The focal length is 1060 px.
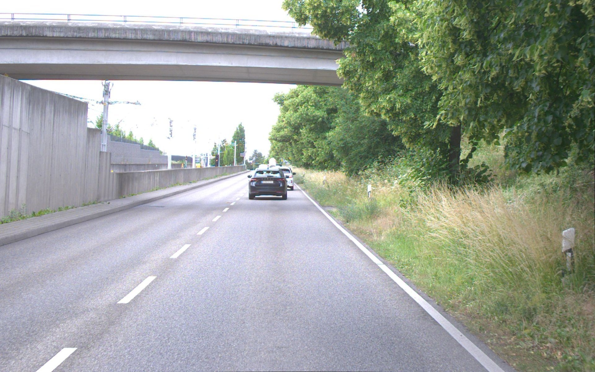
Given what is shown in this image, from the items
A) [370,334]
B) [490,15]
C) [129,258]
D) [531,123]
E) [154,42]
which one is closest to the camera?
[370,334]

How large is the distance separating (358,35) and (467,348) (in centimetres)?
1472

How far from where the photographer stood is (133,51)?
37.8 m

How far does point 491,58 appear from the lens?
37.0 ft

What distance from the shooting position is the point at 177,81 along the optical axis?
4210 cm

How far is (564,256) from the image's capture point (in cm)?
1012

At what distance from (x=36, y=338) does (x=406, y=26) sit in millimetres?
13201

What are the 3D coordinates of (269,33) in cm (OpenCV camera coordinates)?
(-91, -518, 3737)

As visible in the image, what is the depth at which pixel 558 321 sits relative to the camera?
9630 millimetres

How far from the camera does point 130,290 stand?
44.0 ft

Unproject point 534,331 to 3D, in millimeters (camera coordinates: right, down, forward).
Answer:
(2208, 1371, 9813)

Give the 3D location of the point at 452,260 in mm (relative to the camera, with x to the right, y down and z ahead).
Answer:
(2374, 1179, 16078)

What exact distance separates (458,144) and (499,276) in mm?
12558

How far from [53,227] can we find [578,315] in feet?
54.5

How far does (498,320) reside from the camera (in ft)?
35.2

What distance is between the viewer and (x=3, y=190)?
2339cm

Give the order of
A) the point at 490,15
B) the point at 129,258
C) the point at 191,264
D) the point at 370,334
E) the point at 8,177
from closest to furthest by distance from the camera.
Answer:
the point at 370,334 → the point at 490,15 → the point at 191,264 → the point at 129,258 → the point at 8,177

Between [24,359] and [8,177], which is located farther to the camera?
[8,177]

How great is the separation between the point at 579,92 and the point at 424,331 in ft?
10.7

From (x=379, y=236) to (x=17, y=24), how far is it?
63.3 feet

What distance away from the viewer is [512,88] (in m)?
11.2

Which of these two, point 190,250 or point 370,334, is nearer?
point 370,334

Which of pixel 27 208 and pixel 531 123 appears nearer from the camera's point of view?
pixel 531 123
